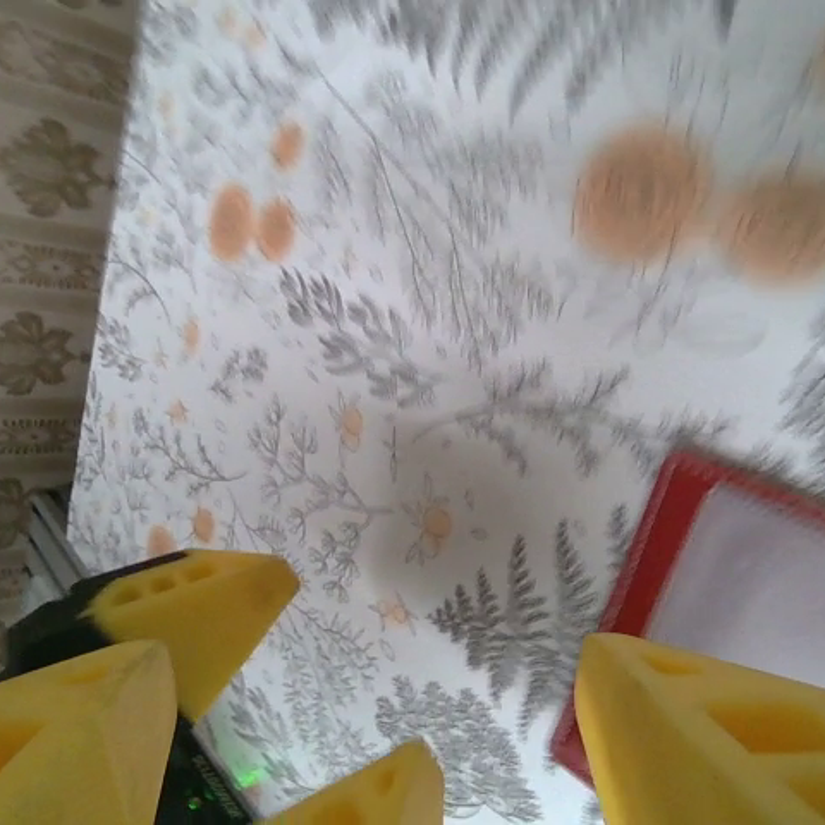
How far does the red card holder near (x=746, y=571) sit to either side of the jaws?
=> right: 0.100m
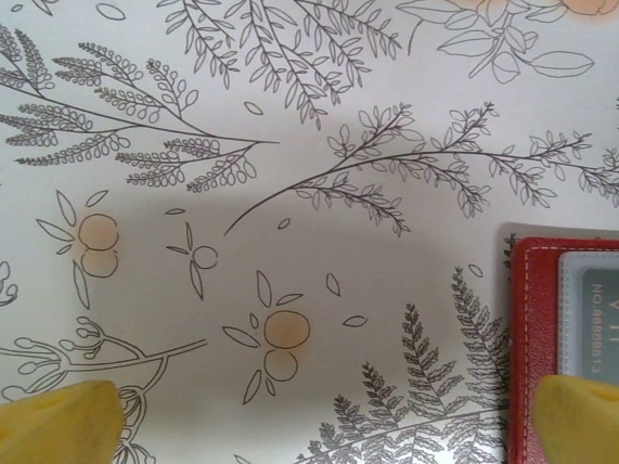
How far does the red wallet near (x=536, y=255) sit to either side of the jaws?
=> right: 0.060m
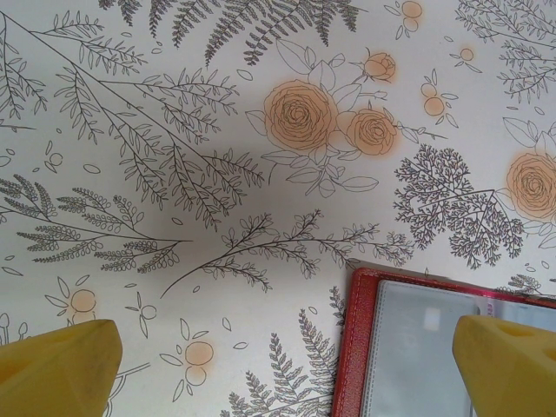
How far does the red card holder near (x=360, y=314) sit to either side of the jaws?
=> right: 0.037m
